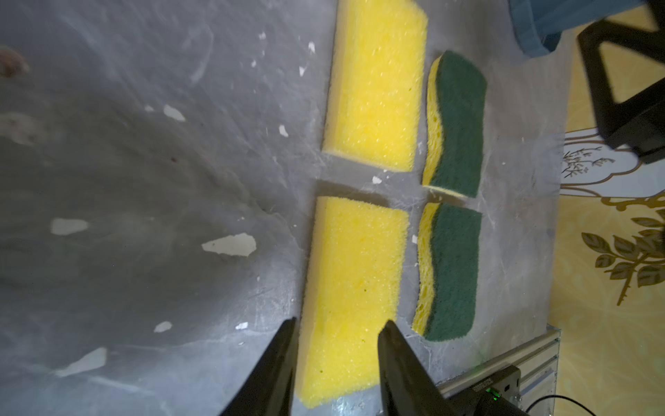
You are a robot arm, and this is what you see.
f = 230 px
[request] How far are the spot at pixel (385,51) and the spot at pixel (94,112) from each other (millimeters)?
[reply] 158 mm
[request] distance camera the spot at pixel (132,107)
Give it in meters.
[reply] 0.103 m
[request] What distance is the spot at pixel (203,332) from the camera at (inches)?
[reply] 4.8 in
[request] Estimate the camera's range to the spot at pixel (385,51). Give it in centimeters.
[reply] 15.6 cm
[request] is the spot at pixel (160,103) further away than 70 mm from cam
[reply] yes
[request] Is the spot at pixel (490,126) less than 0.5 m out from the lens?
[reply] yes
